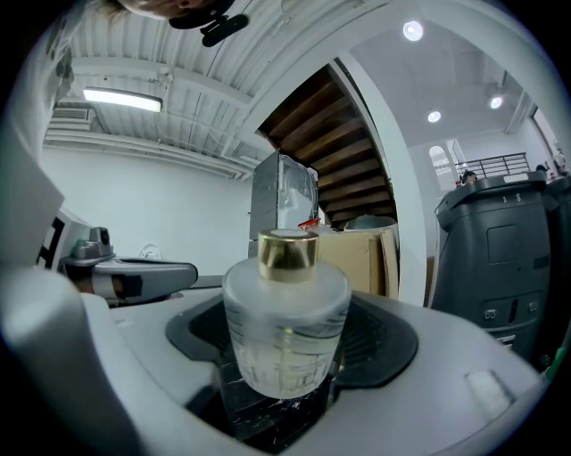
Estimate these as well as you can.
Operator: How far away from the viewer does the frosted bottle at (286, 329) sit, in cm? Return JSON.
Robot: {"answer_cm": 4}
Operator: Is the gold cap at (288, 253) farther from the camera than the surface at (381, 273)? Return JSON.
Robot: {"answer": false}
Operator: Need depth of the surface at (303, 197) from the camera. [cm] Return JSON.
Robot: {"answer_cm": 123}
Operator: From the gold cap at (288, 253), how far is the surface at (333, 196), in cm? Return JSON.
Robot: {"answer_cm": 224}
Operator: So how far away from us is the surface at (248, 179) in this picture, in cm? Return JSON.
Robot: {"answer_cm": 297}
Operator: Please tell me whether the surface at (333, 196) or the surface at (379, 118) is farther from the camera. Return JSON.
Robot: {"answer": "surface at (333, 196)"}
Operator: Range to the surface at (208, 166), in cm? Return JSON.
Robot: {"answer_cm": 224}
